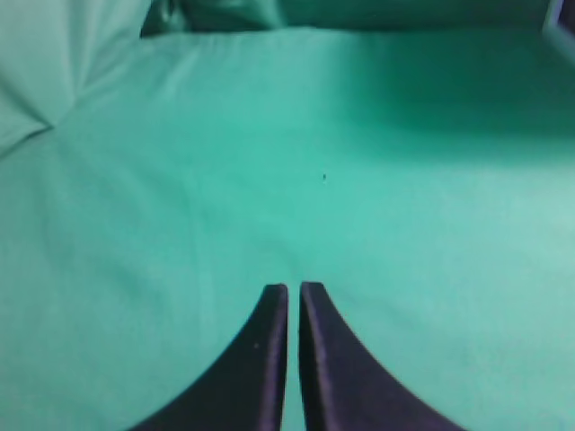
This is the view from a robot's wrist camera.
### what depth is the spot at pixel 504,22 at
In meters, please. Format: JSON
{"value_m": 0.672}

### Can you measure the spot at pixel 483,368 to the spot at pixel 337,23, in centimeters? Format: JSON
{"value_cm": 57.7}

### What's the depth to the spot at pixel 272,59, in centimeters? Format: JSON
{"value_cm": 61.6}

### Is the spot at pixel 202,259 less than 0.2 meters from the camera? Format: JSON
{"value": false}

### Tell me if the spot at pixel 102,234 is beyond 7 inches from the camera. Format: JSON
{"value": true}

